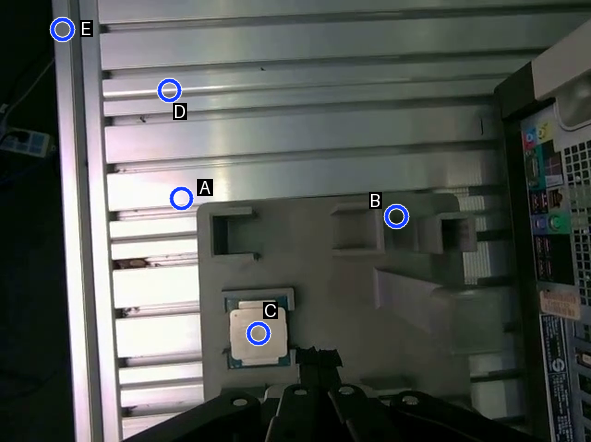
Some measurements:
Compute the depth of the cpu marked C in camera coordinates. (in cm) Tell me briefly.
The cpu marked C is at a depth of 27.9 cm.
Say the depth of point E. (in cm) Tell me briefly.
Seen from the camera, point E lies at a depth of 30.0 cm.
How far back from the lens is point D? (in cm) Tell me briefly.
The estimated depth of point D from the camera is 30.6 cm.
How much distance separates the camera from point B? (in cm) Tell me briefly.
The distance between the lens and point B is 30.4 cm.
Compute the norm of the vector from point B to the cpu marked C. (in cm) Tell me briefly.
Between point B and the cpu marked C, the distance is 14.7 cm.
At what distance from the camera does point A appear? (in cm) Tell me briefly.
Looking through the camera, point A is about 30.2 cm away.
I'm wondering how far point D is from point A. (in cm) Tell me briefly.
The estimated distance from point D to point A is 9.2 cm.
